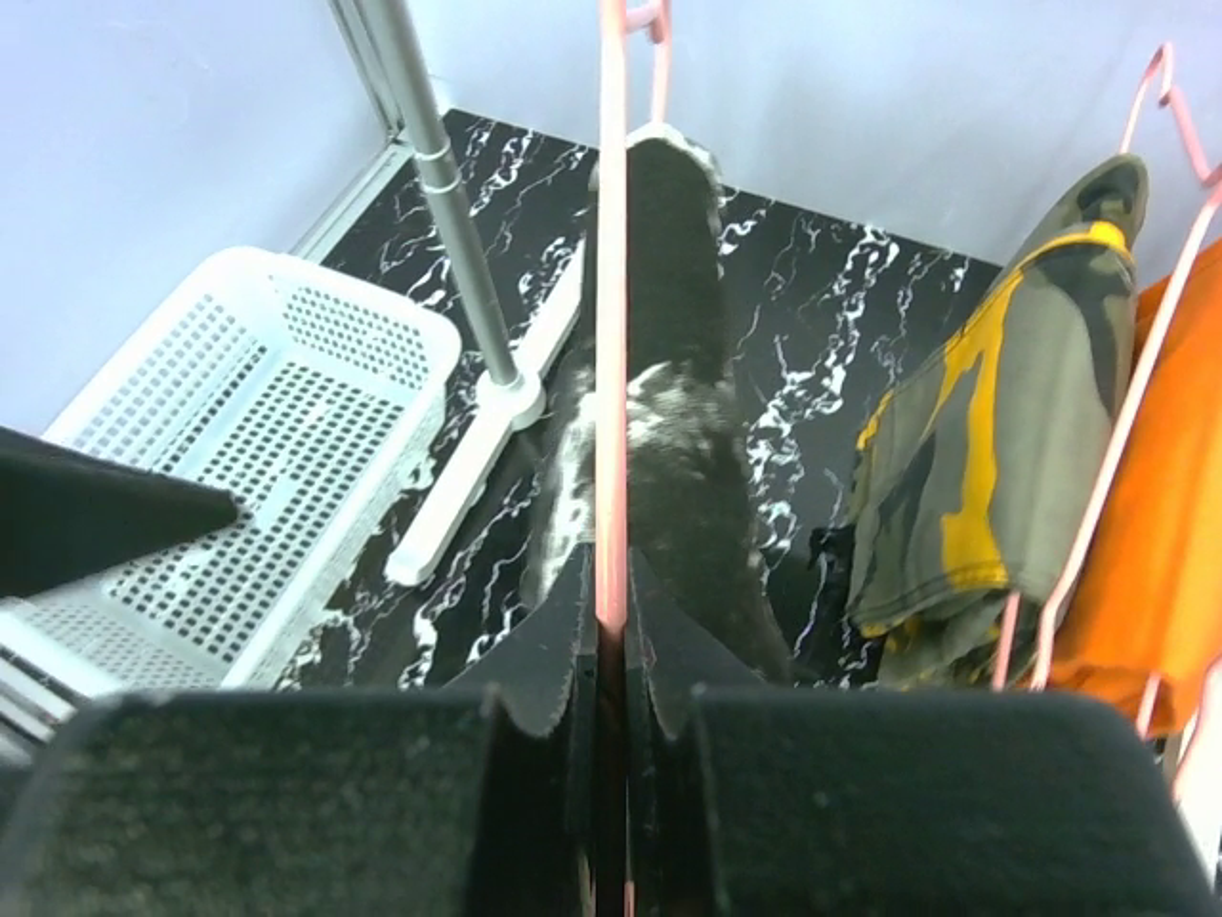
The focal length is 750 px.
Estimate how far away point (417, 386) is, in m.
0.660
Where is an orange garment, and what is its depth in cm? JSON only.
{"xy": [1142, 619], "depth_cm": 30.0}
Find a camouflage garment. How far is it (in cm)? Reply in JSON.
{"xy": [982, 449], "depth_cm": 35.8}
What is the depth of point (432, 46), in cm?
79.8
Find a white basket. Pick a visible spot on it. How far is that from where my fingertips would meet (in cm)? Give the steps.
Where the fingertips would meet: at (609, 564), depth ≈ 14.9 cm
White basket: at (281, 383), depth ≈ 69.7 cm
Forward = object depth - fingertip depth = 69.7 - 14.9 = 54.8 cm
Right of the fingertips ≈ -31.4 cm
Down from the fingertips ≈ -9.8 cm
Straight-line distance = √(forward² + right² + down²) = √(54.8² + (-31.4)² + (-9.8)²) = 63.9 cm
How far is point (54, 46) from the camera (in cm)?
56.4
